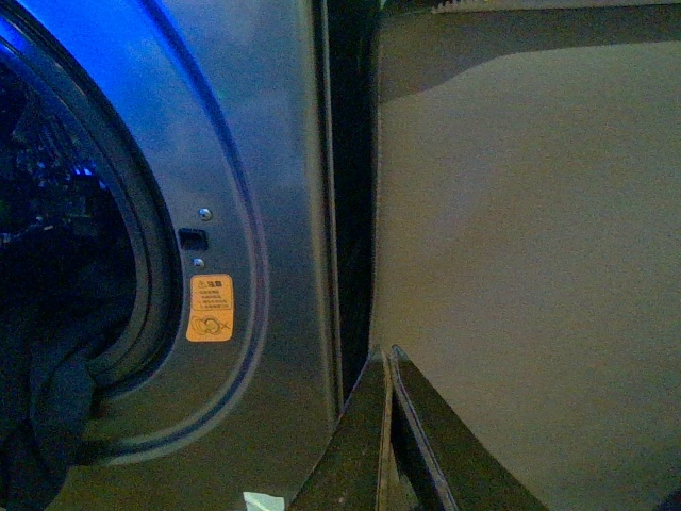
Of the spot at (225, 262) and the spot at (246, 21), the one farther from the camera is the spot at (225, 262).
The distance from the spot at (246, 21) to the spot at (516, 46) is 13.4 cm.
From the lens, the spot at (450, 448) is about 6.9 cm away.
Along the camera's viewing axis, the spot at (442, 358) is 32.3 cm out.
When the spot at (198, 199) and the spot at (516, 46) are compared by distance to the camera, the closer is the spot at (516, 46).
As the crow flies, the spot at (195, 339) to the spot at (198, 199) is 11.9 cm.
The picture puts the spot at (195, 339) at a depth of 32.3 cm.
